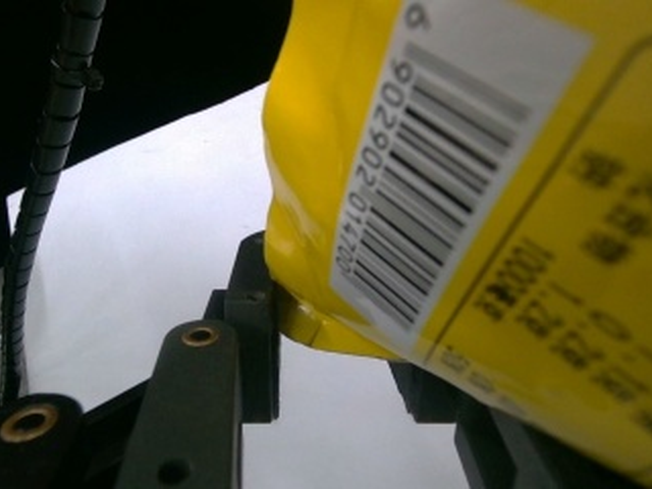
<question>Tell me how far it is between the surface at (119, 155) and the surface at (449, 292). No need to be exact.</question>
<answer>401 mm.</answer>
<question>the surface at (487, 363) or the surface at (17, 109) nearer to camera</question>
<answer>The surface at (487, 363).</answer>
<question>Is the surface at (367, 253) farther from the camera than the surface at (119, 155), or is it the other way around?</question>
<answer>The surface at (119, 155).</answer>
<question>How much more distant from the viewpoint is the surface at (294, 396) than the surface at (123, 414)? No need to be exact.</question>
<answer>152 mm.</answer>
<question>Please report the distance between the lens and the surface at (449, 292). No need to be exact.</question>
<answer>66 mm.</answer>
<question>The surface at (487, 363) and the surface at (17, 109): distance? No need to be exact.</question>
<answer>1099 mm.</answer>
